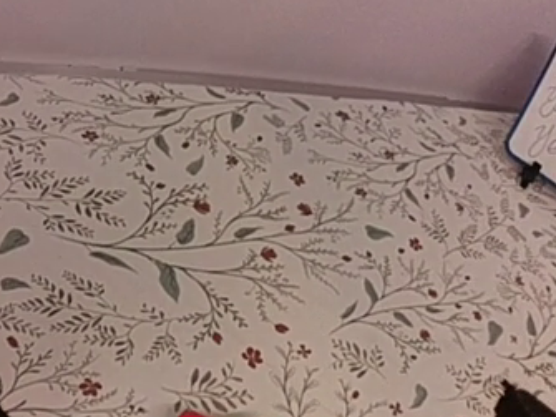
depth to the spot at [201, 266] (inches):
19
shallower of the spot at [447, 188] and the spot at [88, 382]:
spot at [88, 382]
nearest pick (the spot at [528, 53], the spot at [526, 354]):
spot at [526, 354]
